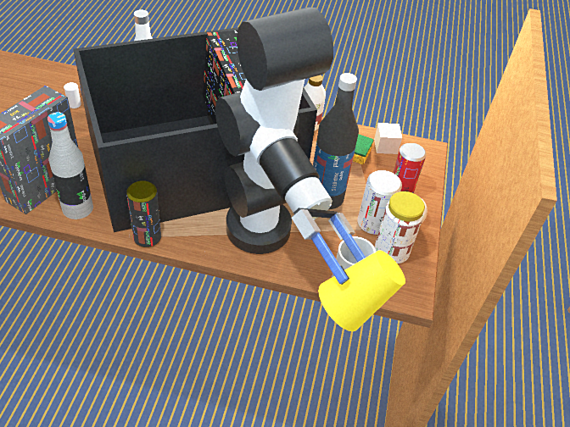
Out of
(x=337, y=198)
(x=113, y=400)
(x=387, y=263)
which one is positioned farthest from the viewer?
(x=113, y=400)

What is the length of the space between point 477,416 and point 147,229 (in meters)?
1.32

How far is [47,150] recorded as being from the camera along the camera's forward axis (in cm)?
120.9

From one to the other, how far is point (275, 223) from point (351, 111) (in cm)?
25.4

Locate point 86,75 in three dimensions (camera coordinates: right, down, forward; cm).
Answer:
(-40.3, -28.1, 129.0)

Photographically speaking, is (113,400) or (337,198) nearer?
(337,198)

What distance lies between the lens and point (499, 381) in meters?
2.06

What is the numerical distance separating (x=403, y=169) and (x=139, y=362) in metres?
1.16

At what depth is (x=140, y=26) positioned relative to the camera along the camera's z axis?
1.34 meters

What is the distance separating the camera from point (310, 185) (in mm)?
963

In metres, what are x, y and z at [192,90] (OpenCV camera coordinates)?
(-0.205, -0.274, 1.410)

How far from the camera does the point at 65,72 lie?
61.11 inches

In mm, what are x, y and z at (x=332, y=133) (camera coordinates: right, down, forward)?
(88, -148, 1172)

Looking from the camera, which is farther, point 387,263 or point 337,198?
point 337,198

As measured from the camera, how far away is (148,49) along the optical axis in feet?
4.25

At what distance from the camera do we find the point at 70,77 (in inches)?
60.64

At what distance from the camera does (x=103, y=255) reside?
2.27 metres

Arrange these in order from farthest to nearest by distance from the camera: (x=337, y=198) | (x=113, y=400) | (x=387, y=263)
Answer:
(x=113, y=400) → (x=337, y=198) → (x=387, y=263)

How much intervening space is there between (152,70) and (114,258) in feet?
3.57

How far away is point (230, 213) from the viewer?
123.7cm

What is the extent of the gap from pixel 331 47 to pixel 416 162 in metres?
0.42

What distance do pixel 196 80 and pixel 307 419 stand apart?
3.578 ft
